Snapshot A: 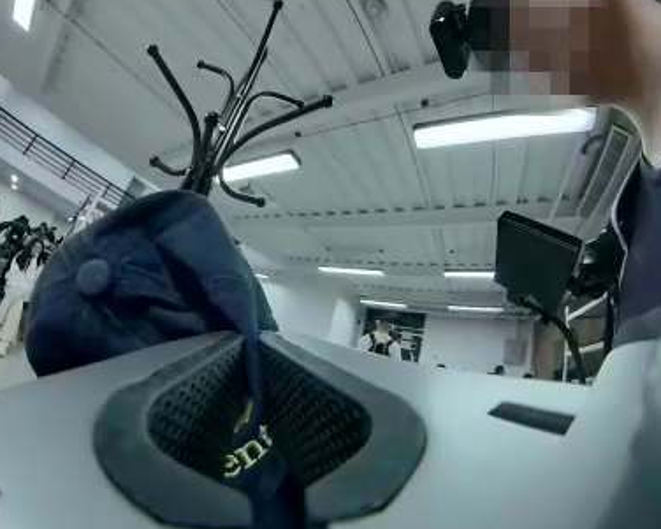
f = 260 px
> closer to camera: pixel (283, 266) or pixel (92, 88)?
Pixel (92, 88)
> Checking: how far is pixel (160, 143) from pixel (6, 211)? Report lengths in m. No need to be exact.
6.2 meters
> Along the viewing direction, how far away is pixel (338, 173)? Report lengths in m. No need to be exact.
2.9 meters
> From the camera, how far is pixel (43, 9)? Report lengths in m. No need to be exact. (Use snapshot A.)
0.7 meters
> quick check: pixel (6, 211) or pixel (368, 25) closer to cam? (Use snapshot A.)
Pixel (368, 25)
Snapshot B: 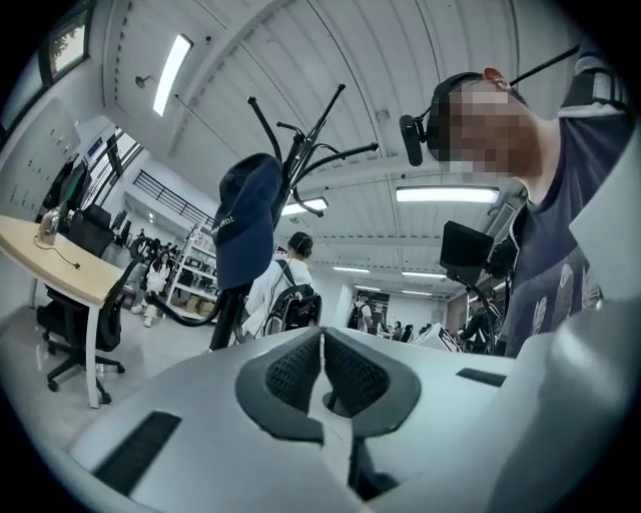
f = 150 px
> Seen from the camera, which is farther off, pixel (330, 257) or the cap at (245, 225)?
Pixel (330, 257)
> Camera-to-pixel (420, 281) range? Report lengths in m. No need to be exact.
4.5 meters
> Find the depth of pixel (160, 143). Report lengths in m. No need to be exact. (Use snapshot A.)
2.7 meters
